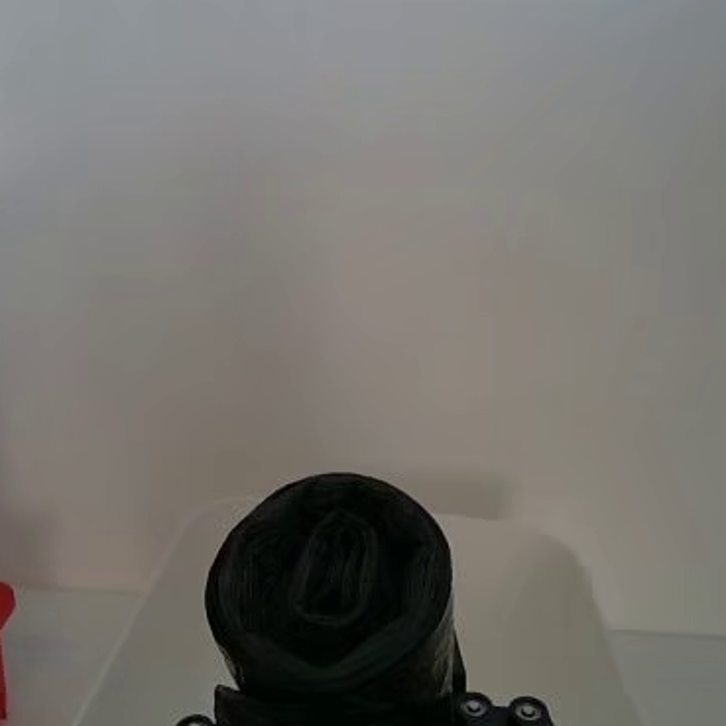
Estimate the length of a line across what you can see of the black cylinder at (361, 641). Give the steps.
True size ≈ 3.6 cm
Edges: (224, 653), (453, 633)
Size in the image = sqrt((453 - 224)^2 + (653 - 633)^2) = 230 px
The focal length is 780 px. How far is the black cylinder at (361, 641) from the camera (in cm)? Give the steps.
Depth = focal length * true size / size in the image = 780 * 3.6 / 230 = 12.2 cm
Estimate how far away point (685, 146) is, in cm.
38.3
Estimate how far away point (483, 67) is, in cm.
37.6
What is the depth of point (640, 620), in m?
0.499
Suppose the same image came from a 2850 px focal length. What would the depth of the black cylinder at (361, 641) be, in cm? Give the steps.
Depth = focal length * true size / size in the image = 2850 * 3.6 / 230 = 44.6 cm
